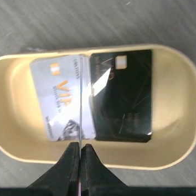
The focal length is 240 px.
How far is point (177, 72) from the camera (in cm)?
20.8
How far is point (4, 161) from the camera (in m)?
0.298
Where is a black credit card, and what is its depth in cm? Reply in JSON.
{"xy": [123, 96], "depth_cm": 22.6}
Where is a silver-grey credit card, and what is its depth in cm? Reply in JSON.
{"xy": [60, 99], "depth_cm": 24.3}
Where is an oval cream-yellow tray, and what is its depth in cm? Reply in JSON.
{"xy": [187, 110], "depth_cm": 21.0}
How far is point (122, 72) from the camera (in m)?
0.219
